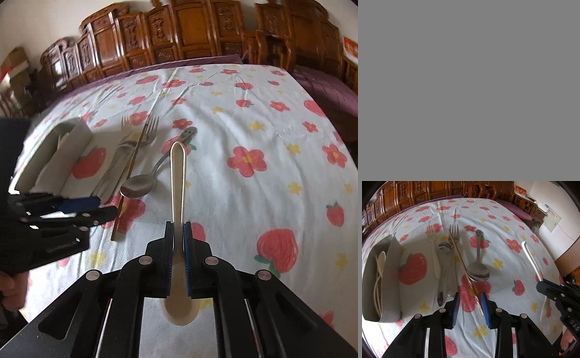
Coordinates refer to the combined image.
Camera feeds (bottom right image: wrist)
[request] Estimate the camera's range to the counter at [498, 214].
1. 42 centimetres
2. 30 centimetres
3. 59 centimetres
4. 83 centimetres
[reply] 2
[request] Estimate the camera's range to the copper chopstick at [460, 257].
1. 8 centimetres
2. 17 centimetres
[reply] 2
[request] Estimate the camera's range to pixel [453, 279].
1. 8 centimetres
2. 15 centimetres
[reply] 2
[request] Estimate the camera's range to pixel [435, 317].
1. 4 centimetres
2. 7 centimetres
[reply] 2
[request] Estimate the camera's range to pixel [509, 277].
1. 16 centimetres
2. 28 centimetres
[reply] 1
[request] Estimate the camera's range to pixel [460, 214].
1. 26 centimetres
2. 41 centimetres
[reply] 1
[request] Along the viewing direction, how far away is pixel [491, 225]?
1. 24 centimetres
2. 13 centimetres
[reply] 1
